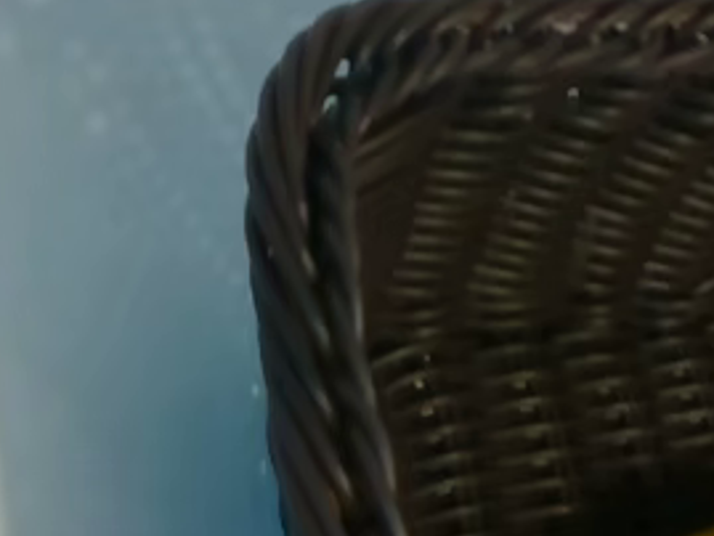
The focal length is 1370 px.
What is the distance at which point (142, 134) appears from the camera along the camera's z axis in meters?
0.206

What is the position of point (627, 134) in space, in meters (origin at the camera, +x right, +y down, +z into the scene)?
(0.035, -0.017, 0.176)

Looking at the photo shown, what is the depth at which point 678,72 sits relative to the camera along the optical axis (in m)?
0.167

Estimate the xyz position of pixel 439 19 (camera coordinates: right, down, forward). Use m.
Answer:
(0.009, -0.028, 0.158)

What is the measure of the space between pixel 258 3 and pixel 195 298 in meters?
0.048

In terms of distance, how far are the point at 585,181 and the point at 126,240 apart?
0.067m

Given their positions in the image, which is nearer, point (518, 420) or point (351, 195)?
point (351, 195)

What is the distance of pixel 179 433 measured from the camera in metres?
0.200

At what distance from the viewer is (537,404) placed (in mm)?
205

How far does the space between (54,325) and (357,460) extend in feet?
0.218

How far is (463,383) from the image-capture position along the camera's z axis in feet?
0.665

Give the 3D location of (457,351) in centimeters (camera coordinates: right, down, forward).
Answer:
(1.5, 1.2, 20.3)

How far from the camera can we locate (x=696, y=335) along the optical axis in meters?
0.213

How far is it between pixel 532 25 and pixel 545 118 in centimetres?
1.4

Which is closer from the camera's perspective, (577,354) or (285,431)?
(285,431)

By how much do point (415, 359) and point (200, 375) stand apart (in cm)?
3.2

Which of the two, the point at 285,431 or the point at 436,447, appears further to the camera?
the point at 436,447

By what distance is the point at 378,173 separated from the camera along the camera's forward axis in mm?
169

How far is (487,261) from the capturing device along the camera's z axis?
195mm

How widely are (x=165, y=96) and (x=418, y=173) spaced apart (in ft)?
0.170

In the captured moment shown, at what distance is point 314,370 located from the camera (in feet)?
0.483
